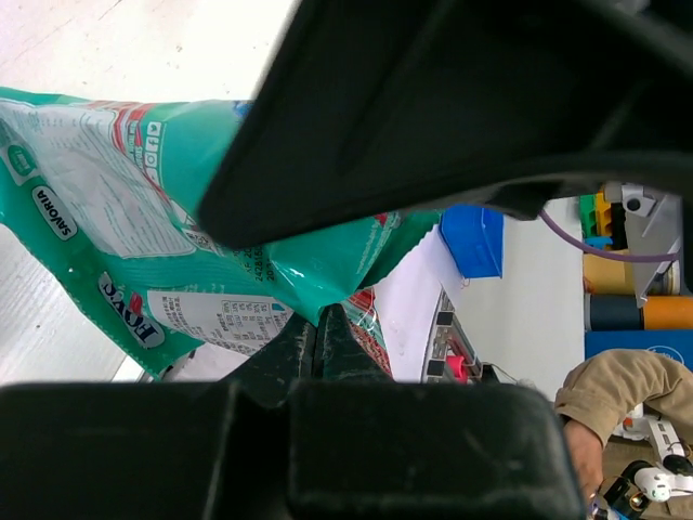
(1) Checking: how far is the spot at pixel (164, 18) from my camera right now?
Solution: 34.3 cm
(2) Checking: how far is the spot at pixel (305, 86) from my camera right now?
Solution: 8.8 cm
(3) Checking: how far is the spot at pixel (237, 26) from my camera right now?
Solution: 41.3 cm
(4) Checking: how far is the spot at pixel (486, 73) from my camera right now?
Solution: 8.5 cm
(5) Checking: how far is the spot at pixel (296, 49) from my camera right now?
Solution: 8.6 cm
